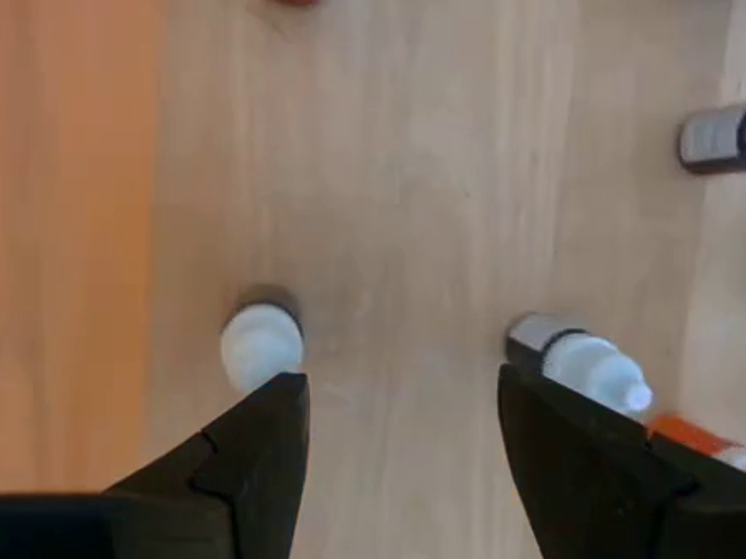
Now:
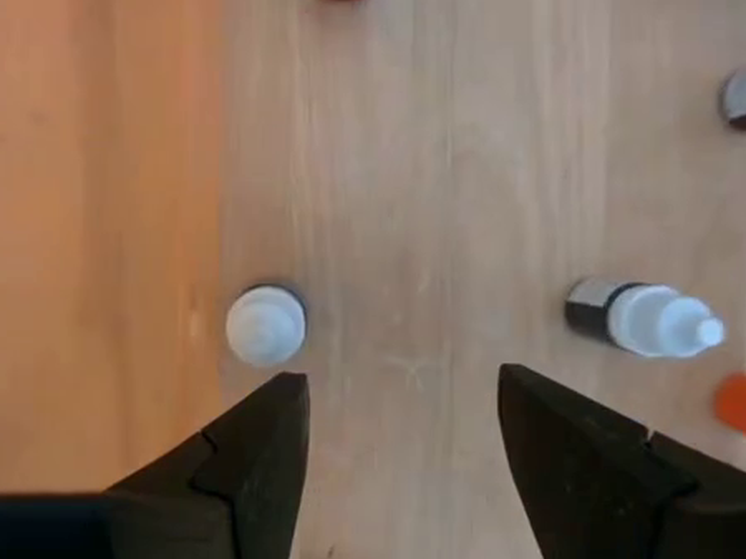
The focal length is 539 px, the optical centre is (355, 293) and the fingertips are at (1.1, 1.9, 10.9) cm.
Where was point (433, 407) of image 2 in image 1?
[367, 436]
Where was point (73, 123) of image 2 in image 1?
out of view
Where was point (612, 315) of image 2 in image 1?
[548, 362]
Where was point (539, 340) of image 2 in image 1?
[478, 374]
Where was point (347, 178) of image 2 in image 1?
[290, 195]
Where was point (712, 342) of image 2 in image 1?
[639, 406]
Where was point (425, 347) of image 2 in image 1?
[362, 376]
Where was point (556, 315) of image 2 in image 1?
[496, 351]
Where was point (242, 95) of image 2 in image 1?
[180, 98]
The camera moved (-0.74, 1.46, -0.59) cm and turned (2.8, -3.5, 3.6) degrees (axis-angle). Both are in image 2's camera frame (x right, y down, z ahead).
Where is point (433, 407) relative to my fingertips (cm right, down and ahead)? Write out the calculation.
Same point in image 1: (367, 436)
Lens distortion: small
With the camera's turn undone = (367, 436) rotated by (-2.8, 3.5, -3.6) degrees = (410, 463)
Parallax in y = 463 - 407 = 56 px
Pixels from centre = 463 - 293 = 170 px
Depth = (focal length × move down - pixels from centre × move ahead) / parallax = (539 × 1.46 - 170 × (-0.59)) / 56 = (786.94 - (-100.3)) / 56 = 887.24 / 56 = 15.8 cm
Right of the camera = (x - centre x) × depth / focal length = (433 - 355) × 15.8 / 539 = 2.3 cm
Down from the camera = (y - centre y) × depth / focal length = (407 - 293) × 15.8 / 539 = 3.3 cm
Offset = (right, down, depth) - fingertips = (2.3, 3.3, 15.8) - (1.1, 1.9, 10.9) = (1.2, 1.4, 4.9) cm
Would closing now pinch that exact spot? no
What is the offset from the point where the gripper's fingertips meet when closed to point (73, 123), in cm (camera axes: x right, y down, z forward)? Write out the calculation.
Same point in image 1: out of view, so can't triangulate
Depth ≈ 14.1 cm
Right of the camera = (x - centre x) × depth / focal length = (73 - 355) × 14.1 / 539 = -7.4 cm
Down from the camera = (y - centre y) × depth / focal length = (123 - 293) × 14.1 / 539 = -4.4 cm
Offset = (right, down, depth) - fingertips = (-7.4, -4.4, 14.1) - (1.1, 1.9, 10.9) = (-8.5, -6.3, 3.2) cm
Would closing now pinch that exact spot? no
